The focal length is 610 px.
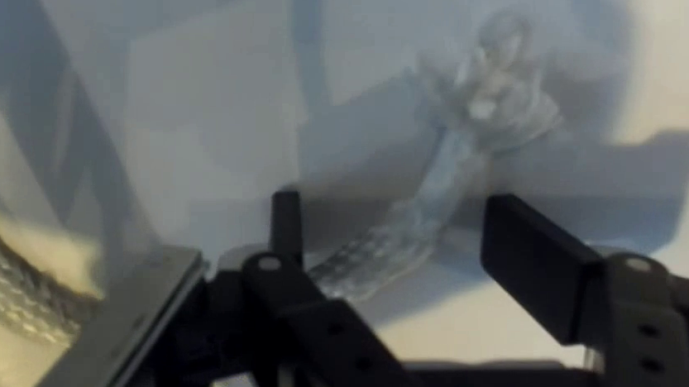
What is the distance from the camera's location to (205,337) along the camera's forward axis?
0.11 meters

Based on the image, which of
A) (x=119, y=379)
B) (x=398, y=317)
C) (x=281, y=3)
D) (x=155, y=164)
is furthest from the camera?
(x=398, y=317)

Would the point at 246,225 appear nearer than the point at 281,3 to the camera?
No

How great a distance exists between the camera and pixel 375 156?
16.1cm

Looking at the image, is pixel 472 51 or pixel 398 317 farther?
pixel 398 317

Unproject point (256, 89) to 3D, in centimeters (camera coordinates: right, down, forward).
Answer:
(-2.2, -2.6, 15.2)

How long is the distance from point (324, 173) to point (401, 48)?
3.9 cm

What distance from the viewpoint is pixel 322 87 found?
0.15 meters

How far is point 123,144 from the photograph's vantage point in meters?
0.16

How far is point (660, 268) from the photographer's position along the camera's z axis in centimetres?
12.5

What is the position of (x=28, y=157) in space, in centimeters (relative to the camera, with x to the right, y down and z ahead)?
(-8.7, -1.0, 16.0)

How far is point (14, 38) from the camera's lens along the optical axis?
0.474 feet

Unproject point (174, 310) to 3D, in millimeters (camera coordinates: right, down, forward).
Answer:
(-30, 21, 106)

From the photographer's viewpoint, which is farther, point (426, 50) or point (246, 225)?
point (246, 225)

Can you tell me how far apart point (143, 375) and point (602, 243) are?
0.429 feet

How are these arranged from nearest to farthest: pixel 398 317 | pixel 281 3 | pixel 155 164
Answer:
pixel 281 3, pixel 155 164, pixel 398 317

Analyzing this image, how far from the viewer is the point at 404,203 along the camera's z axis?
0.17 metres

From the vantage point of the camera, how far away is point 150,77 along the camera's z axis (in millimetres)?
150

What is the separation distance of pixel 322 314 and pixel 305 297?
1.1 cm

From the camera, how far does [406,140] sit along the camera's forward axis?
0.522 feet

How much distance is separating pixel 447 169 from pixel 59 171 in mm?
105

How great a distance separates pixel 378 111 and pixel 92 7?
7.5 cm
